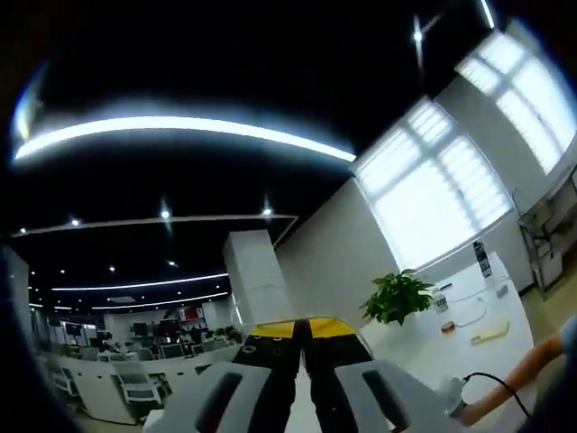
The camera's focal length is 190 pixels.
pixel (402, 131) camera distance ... 200.4 centimetres.
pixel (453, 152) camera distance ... 152.1 centimetres.
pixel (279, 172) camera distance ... 245.1 centimetres.
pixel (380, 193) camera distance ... 238.4 centimetres.
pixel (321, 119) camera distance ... 186.3 centimetres.
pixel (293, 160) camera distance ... 233.3 centimetres.
